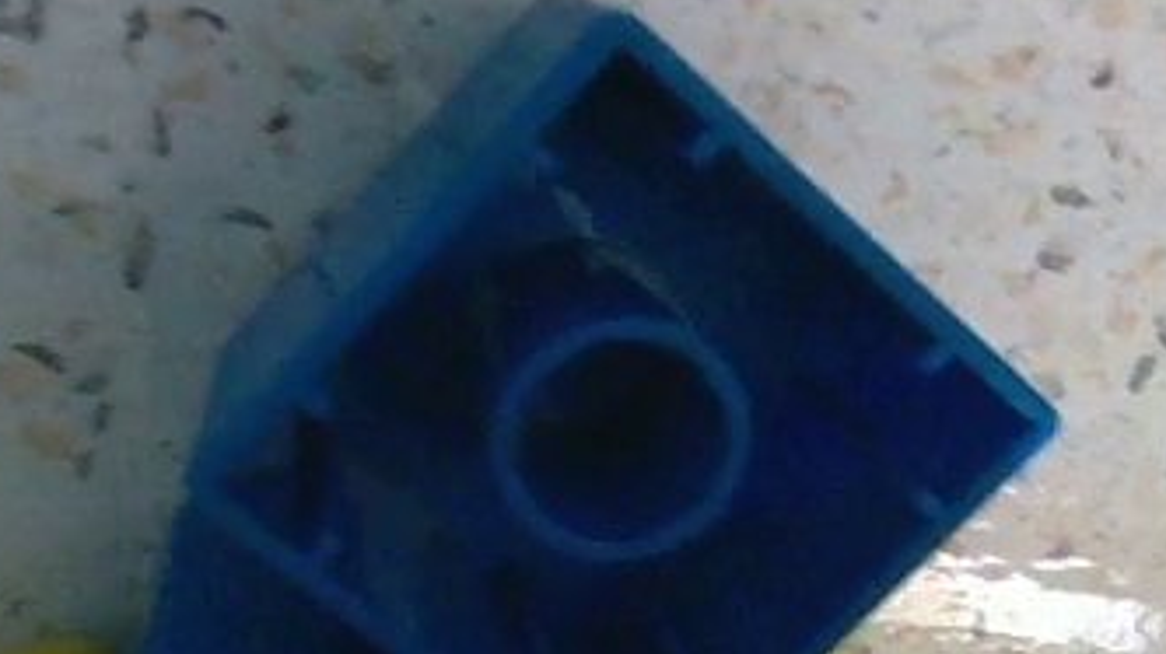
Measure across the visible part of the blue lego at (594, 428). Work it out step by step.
True span ~ 3.2 cm
Edges: (386, 651), (817, 192)
Span in the image = sqrt((817 - 386)**2 + (651 - 192)**2) = 630 px
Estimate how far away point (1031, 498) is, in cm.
9.5
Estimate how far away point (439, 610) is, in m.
0.074
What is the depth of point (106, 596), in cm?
9.3
